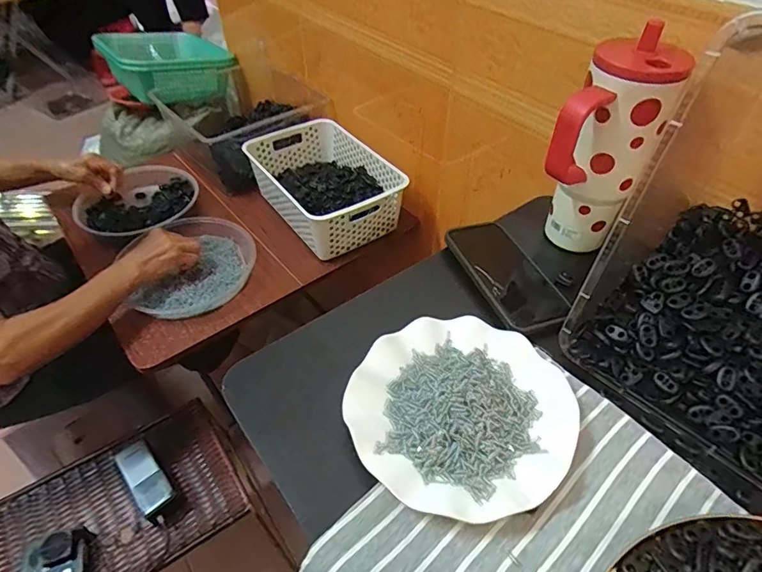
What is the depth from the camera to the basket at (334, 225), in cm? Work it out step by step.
Opposite edges: (282, 128), (380, 237)
Real span across the line of sight ~ 28.7 cm
Span in the image = sqrt((380 - 282)**2 + (237 - 128)**2) = 147 px
Focal length ~ 460 px
Distance from the camera = focal length * real span / span in the image = 460 * 28.7 / 147 = 89.8 cm
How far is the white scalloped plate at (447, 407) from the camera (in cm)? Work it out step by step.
Opposite edges: (341, 415), (580, 415)
Real span across the line of sight ~ 20.3 cm
Span in the image = 580 - 341 = 239 px
Distance from the camera = focal length * real span / span in the image = 460 * 20.3 / 239 = 39.1 cm
